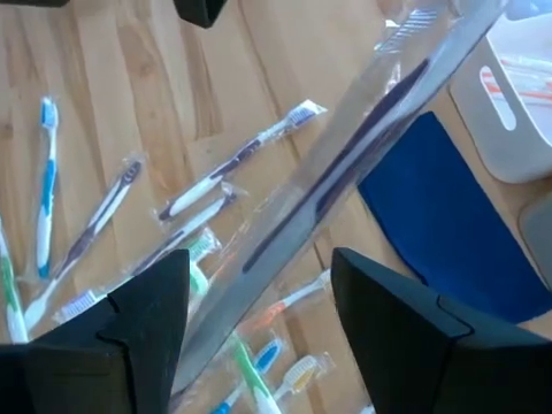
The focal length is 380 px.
What's the distance between the gripper's fingertips and the blue-accented toothbrush located at x=50, y=110 (cm)?
Answer: 37.0 cm
Which way is the white bin located at x=536, y=139, left or right of the gripper jaws?
Answer: right
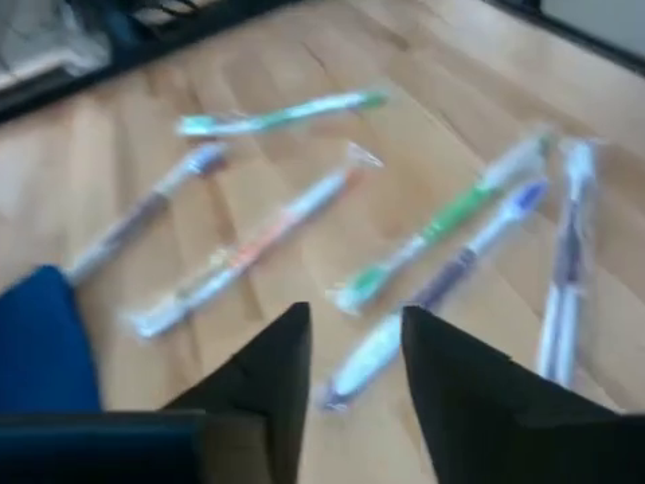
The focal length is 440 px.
What's the distance between the gripper's fingertips and the toothbrush located at x=376, y=350 (cm)?
Answer: 12.3 cm
